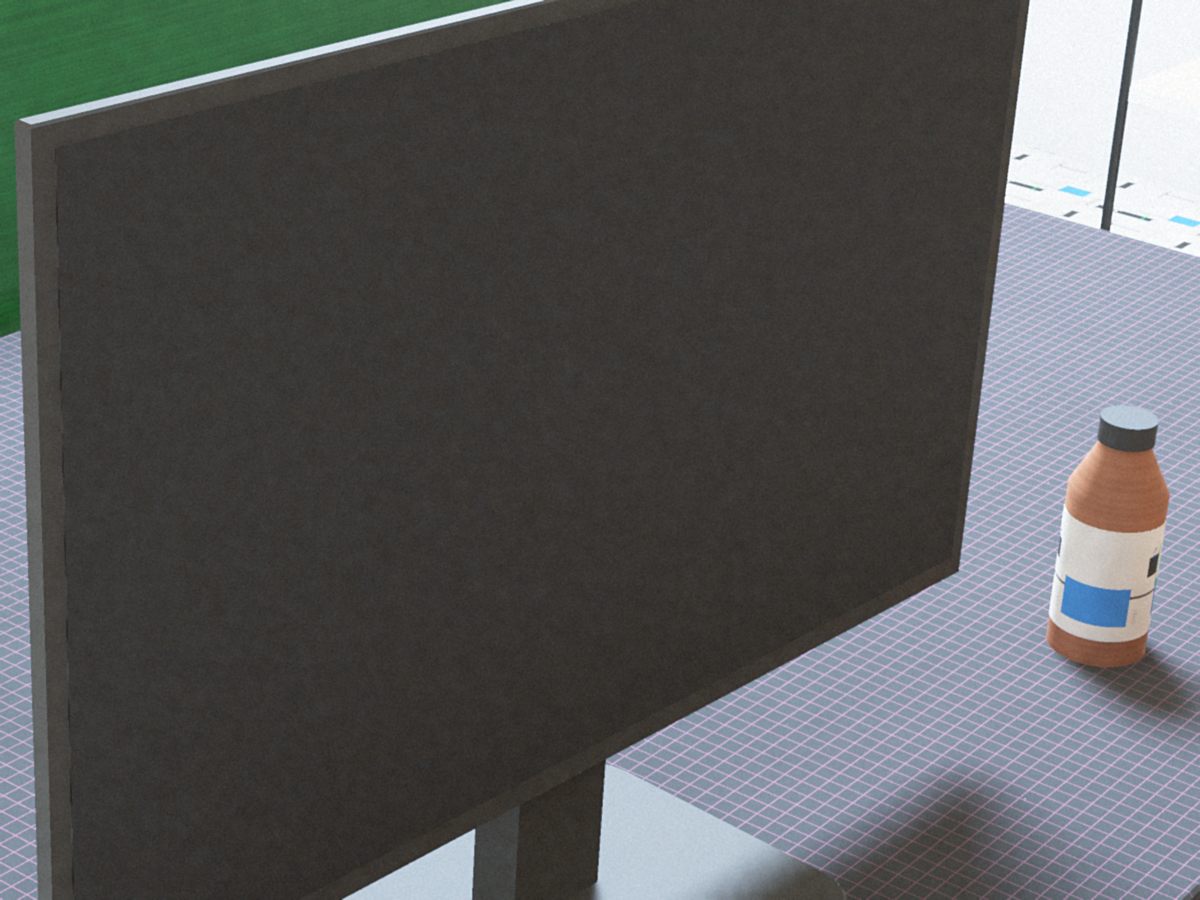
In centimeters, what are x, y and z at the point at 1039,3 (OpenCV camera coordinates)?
(70.8, -72.0, 450.7)

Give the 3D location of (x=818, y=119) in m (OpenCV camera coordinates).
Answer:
(0.091, -0.138, 1.168)

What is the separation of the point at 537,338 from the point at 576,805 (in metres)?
0.243

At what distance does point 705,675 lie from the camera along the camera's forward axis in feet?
4.068

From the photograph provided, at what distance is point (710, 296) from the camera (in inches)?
45.28

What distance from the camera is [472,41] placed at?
992mm

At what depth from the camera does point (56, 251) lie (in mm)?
877

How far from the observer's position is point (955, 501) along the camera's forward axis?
135.9 centimetres

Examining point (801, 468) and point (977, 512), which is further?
point (977, 512)

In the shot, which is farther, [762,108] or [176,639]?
[762,108]

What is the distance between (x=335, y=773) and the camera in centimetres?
106.5

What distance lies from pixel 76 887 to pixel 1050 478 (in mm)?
857

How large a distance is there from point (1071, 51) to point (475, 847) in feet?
11.415

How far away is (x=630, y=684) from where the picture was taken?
3.929 ft

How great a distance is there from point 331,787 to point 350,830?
1.03 inches

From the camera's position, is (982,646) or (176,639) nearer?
(176,639)

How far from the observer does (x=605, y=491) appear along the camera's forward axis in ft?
3.736
